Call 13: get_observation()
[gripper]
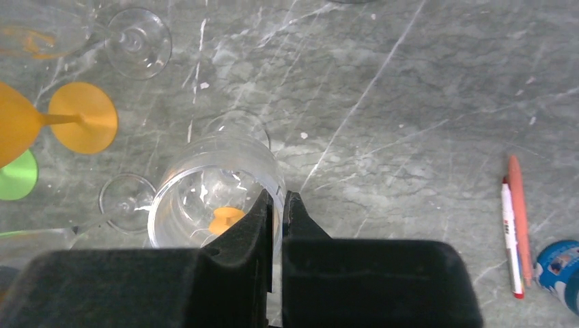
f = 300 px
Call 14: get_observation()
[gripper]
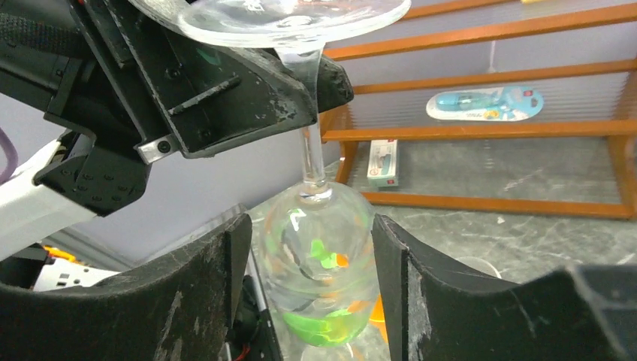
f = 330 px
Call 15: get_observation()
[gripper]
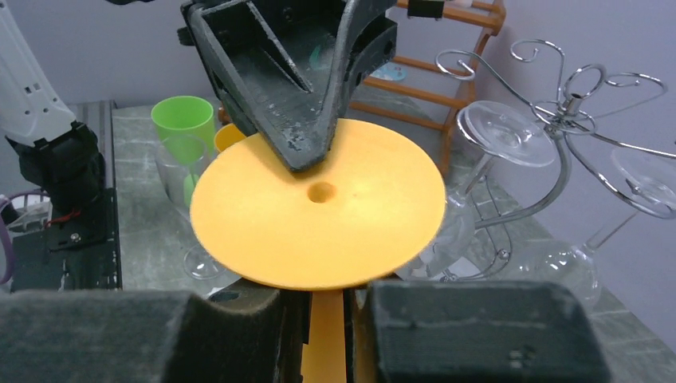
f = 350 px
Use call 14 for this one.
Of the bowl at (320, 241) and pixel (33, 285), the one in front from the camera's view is the bowl at (320, 241).
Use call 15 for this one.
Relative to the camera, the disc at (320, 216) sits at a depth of 99 millimeters.
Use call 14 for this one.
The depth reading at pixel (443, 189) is 621 millimeters.
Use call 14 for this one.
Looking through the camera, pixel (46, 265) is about 375 millimeters away.
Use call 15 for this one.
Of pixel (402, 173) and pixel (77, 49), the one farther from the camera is pixel (77, 49).
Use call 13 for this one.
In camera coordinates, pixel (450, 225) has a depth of 311 millimeters.
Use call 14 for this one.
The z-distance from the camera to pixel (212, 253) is 95 millimeters.
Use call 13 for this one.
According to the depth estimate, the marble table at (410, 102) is 292 millimeters from the camera.
